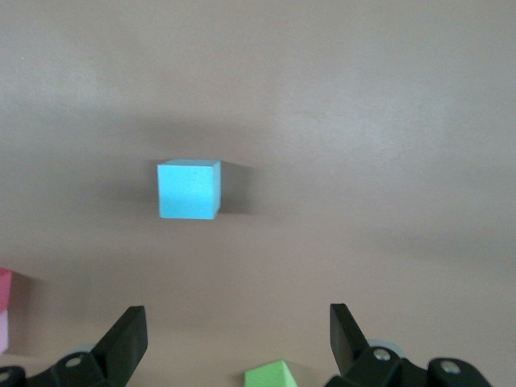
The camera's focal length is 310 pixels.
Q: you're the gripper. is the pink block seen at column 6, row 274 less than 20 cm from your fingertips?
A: no
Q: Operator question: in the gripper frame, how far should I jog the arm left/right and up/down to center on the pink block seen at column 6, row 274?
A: Move 32.7 cm left and 7.6 cm down.
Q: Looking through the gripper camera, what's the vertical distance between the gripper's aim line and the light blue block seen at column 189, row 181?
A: Looks like 5.3 cm up.
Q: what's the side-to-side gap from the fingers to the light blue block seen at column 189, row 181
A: It comes to 6.3 cm left.
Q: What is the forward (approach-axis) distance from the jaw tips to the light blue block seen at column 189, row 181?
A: About 17.8 cm.
